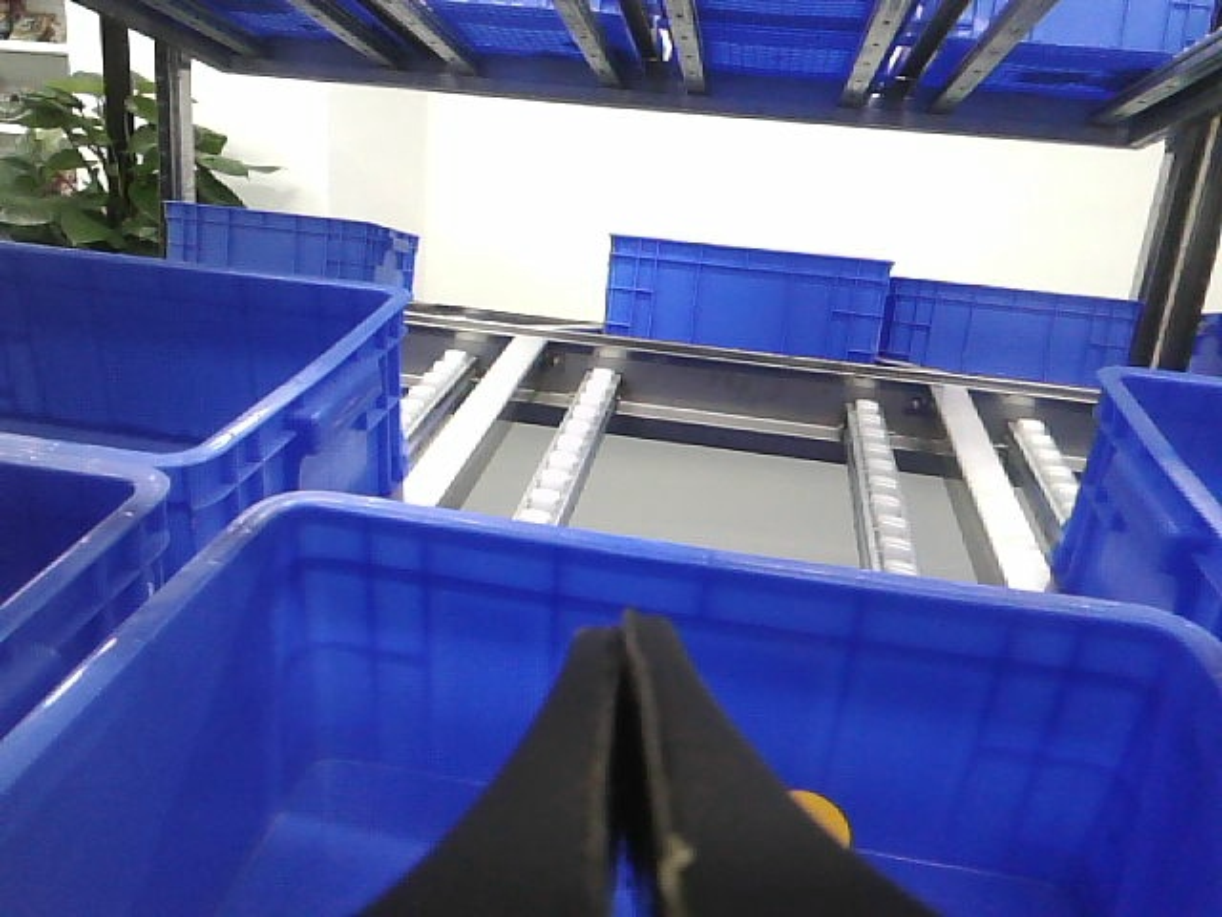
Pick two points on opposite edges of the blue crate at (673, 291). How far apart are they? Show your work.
Physical span ~ 43.0 cm
Opposite edges: (607, 285), (883, 312)
Span in the image = sqrt((883 - 607)**2 + (312 - 285)**2) = 277 px
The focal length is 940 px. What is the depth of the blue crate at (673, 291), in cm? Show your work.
Distance = focal length * physical span / span in the image = 940 * 43.0 / 277 = 145.9 cm
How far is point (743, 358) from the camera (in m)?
1.110
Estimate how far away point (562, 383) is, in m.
1.137
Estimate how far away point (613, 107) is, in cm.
205.9
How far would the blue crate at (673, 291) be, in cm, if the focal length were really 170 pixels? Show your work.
Distance = focal length * physical span / span in the image = 170 * 43.0 / 277 = 26.4 cm
